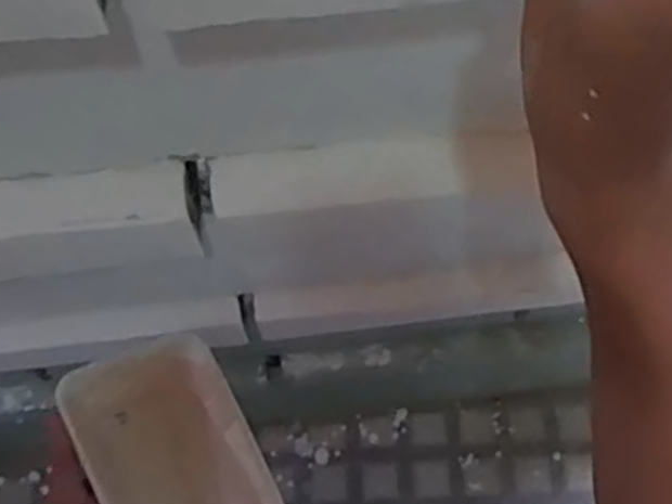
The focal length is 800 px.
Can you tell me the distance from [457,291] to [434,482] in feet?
2.66

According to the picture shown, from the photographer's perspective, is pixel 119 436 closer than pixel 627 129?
No

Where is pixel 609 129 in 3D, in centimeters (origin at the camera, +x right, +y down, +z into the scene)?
(8.4, -3.8, 24.8)

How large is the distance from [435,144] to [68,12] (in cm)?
29.4

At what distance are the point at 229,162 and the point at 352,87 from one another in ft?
0.33

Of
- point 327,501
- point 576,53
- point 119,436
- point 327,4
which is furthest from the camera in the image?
point 327,501

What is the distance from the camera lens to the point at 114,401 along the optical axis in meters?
0.58

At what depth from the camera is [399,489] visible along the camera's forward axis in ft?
5.03

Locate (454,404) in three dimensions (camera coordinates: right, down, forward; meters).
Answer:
(0.235, 0.303, 1.577)

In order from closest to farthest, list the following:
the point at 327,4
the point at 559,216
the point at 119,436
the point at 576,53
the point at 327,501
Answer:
the point at 576,53, the point at 559,216, the point at 327,4, the point at 119,436, the point at 327,501

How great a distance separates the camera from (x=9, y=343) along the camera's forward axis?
30.19 inches

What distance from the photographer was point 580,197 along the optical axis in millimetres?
276

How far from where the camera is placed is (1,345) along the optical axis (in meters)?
0.77

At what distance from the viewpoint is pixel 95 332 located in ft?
2.56

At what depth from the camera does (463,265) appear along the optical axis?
2.656 feet

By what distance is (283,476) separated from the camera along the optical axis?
59.75 inches

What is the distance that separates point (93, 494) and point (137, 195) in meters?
0.20

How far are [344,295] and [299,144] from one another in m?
0.29

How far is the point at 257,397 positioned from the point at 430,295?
2.390 feet

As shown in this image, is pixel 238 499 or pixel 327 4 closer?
pixel 327 4

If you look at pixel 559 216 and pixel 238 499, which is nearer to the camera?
pixel 559 216

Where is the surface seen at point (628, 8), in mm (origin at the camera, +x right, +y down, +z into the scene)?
(78, -65, 216)

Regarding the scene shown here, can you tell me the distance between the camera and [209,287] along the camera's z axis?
787 millimetres
